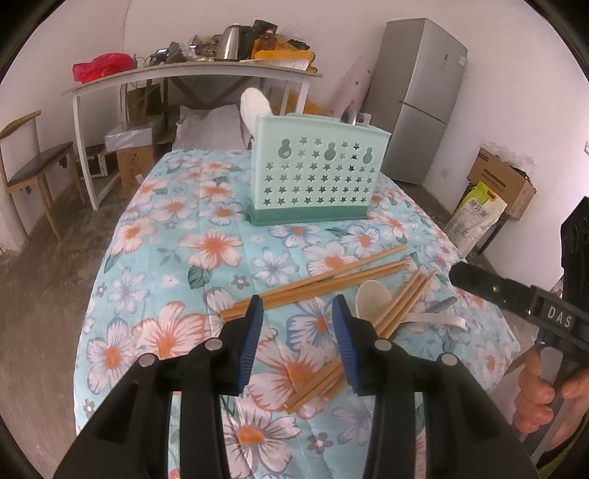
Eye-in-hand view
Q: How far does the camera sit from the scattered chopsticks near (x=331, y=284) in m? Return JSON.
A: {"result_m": 0.223}
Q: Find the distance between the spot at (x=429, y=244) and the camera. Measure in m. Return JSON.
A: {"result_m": 0.334}
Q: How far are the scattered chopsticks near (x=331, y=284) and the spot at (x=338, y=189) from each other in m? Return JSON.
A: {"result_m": 0.140}
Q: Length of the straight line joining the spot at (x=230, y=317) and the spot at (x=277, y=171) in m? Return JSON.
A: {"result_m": 0.170}
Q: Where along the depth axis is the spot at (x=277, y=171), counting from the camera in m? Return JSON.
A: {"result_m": 0.254}
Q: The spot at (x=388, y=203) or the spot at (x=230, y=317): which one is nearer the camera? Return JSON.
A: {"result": "spot at (x=230, y=317)"}
